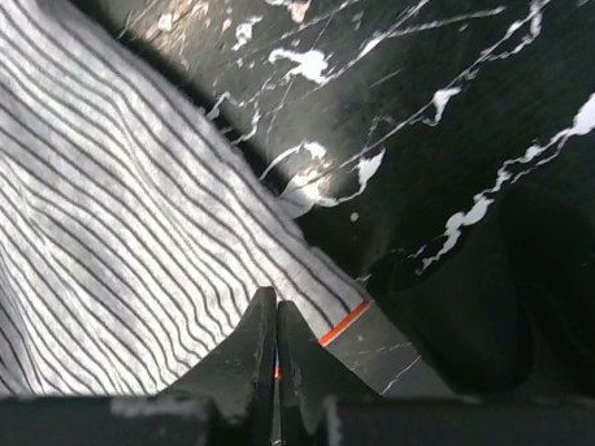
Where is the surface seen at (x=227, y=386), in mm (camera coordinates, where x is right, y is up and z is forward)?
(-11, -27, 81)

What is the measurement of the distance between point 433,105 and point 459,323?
0.082 meters

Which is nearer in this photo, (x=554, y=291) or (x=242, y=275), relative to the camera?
(x=554, y=291)

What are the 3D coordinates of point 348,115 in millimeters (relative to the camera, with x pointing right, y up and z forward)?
(18, 38, 182)

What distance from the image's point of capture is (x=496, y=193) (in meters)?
0.180

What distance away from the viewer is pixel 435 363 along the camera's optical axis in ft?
0.454

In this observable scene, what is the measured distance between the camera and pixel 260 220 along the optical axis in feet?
0.576

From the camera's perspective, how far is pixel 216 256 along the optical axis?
18.4cm

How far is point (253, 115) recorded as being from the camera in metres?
0.188

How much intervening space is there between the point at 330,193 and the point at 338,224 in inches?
0.48

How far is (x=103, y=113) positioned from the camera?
0.179 m

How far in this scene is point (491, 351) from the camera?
0.124 metres

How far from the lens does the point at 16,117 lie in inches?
7.12

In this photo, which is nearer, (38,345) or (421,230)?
(421,230)

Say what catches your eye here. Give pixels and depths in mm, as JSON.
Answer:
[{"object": "small orange-red tag", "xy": [344, 321], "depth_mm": 167}, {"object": "plain black cloth", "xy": [550, 316], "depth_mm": 146}, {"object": "underwear", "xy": [56, 173], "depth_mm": 187}]

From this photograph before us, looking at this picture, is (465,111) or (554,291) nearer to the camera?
(554,291)

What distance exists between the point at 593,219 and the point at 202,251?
0.137 meters
